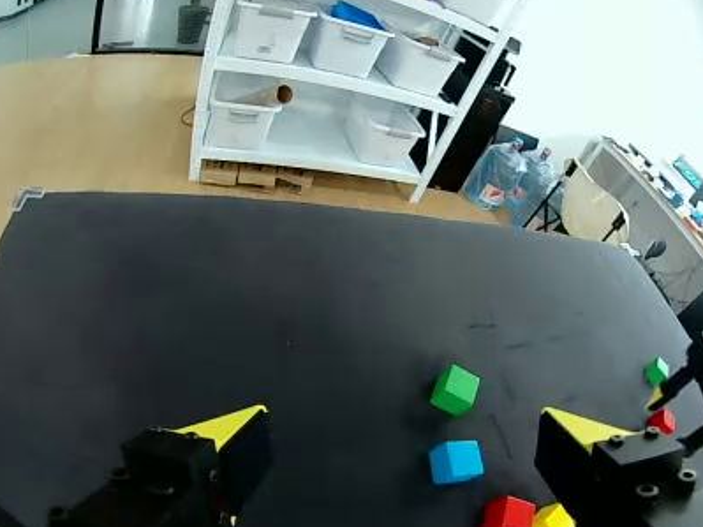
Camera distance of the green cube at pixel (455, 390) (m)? about 0.291 m
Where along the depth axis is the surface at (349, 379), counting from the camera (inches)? about 11.9 in
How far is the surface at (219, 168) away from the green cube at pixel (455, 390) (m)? about 1.515 m
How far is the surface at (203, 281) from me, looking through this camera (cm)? about 32.1 cm
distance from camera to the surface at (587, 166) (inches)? about 95.3 in
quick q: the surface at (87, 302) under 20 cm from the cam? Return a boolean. false
